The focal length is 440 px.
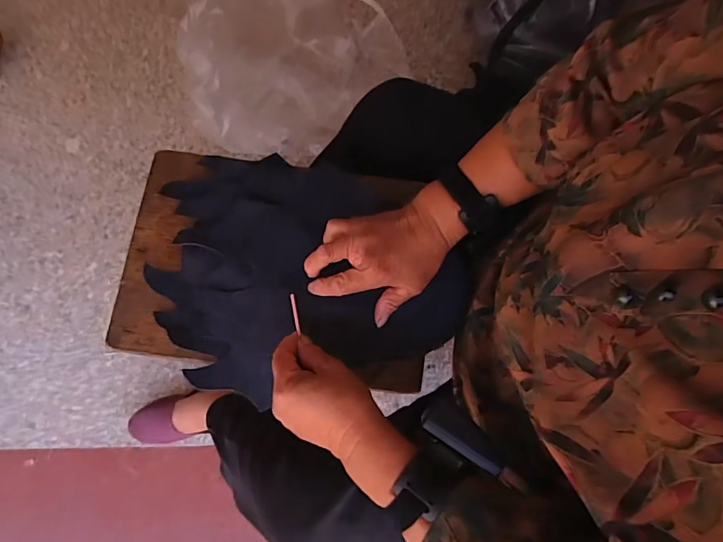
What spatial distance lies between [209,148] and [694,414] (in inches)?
37.17

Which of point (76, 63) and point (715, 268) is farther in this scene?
point (76, 63)

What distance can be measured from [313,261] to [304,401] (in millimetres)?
136

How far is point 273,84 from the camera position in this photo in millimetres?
910

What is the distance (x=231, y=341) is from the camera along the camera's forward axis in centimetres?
43.9

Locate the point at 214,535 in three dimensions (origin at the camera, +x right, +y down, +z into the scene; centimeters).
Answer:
(-27.1, 48.9, 80.5)

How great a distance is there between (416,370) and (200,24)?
68.2 centimetres

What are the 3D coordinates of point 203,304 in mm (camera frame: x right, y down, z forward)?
(-162, 34, 448)

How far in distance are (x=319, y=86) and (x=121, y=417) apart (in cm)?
78.0

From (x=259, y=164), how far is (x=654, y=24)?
36.6cm

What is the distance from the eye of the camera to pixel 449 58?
95.0cm

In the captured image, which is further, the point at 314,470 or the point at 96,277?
the point at 96,277

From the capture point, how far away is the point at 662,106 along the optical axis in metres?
0.275

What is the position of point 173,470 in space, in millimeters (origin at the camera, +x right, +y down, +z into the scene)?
(-355, 377, 825)

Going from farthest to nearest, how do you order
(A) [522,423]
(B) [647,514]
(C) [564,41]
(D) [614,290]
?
(C) [564,41]
(A) [522,423]
(D) [614,290]
(B) [647,514]

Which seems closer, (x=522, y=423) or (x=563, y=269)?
(x=563, y=269)

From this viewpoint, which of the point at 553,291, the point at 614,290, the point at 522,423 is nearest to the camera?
the point at 614,290

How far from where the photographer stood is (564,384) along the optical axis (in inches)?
10.96

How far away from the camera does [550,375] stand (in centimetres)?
28.5

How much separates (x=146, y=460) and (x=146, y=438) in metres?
0.056

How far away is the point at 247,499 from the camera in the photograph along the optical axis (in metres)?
0.523

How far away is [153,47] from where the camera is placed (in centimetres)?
100.1

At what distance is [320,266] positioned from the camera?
0.420 meters
